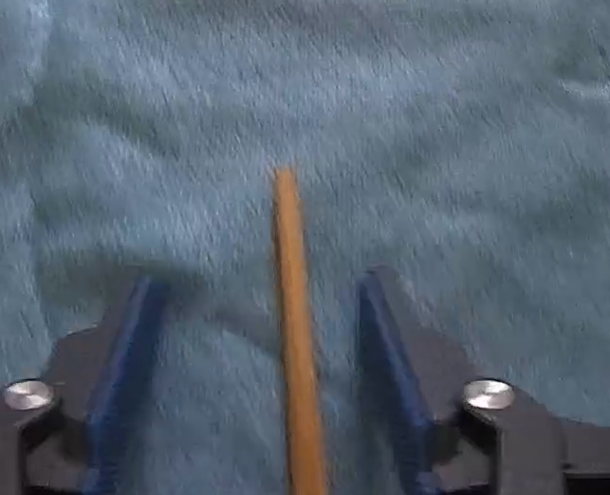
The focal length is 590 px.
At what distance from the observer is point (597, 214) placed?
5.58 inches

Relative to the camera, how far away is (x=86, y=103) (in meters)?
0.141

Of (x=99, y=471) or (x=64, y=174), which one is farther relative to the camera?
(x=64, y=174)

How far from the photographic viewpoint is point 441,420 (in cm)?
8.2

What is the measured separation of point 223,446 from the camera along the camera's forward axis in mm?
121

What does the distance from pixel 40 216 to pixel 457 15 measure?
0.127 meters

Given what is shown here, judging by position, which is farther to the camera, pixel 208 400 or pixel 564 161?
pixel 564 161

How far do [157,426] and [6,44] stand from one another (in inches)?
4.44

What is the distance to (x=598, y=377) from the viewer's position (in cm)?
13.0

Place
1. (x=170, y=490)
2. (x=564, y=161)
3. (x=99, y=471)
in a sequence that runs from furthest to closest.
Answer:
(x=564, y=161) → (x=170, y=490) → (x=99, y=471)

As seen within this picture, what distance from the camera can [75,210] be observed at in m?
0.133

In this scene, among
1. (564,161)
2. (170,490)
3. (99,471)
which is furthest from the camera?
(564,161)

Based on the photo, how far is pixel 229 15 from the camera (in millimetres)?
151

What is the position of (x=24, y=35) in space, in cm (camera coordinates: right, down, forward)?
(-8.1, -5.8, 14.5)

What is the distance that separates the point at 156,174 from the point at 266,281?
37 mm

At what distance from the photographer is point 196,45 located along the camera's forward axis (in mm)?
148

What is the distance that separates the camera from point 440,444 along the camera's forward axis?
80 millimetres

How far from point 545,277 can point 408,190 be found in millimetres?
41

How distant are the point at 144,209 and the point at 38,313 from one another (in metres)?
0.036

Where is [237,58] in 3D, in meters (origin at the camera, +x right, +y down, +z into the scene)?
(-0.018, -0.050, 0.147)

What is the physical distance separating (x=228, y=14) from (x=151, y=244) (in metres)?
0.068

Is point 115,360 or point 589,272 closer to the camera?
point 115,360

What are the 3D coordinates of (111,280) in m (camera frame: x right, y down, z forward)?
(-0.044, 0.009, 0.130)
